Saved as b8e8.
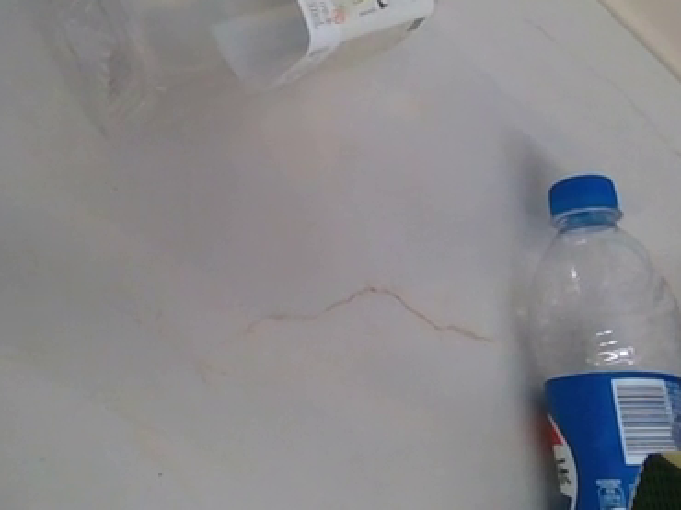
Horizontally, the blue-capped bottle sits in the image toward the right.
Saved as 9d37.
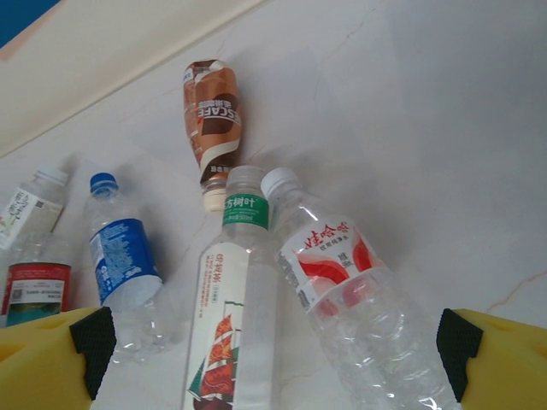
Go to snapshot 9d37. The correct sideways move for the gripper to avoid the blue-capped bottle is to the right.
